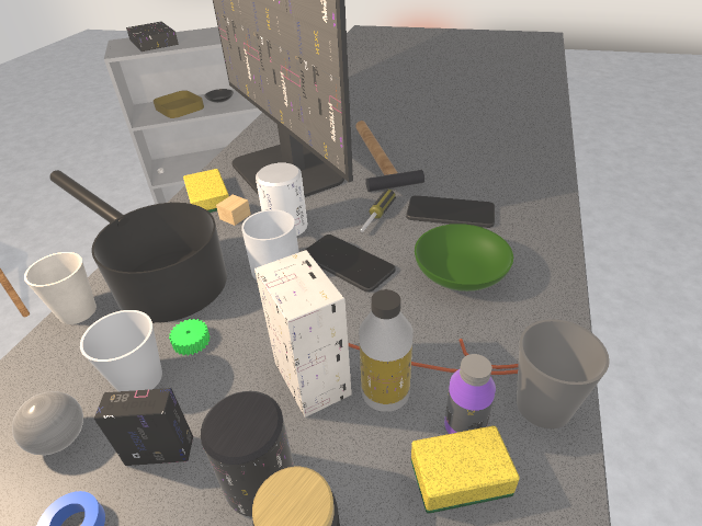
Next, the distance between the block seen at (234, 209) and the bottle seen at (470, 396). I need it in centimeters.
~54.1 cm
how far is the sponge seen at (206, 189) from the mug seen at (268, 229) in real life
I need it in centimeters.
~21.6 cm
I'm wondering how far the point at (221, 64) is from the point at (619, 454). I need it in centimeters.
~221.8 cm
